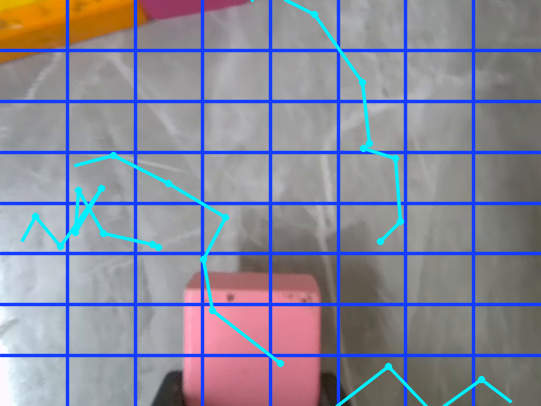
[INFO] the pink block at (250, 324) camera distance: 8.6 cm
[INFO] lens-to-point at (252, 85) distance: 11.6 cm
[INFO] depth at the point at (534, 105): 12.3 cm
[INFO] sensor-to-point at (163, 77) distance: 11.4 cm
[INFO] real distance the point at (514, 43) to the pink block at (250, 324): 10.9 cm
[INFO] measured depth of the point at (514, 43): 12.2 cm
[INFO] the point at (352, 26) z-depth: 11.8 cm
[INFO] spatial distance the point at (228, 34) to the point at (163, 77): 2.2 cm
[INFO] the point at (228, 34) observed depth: 11.5 cm
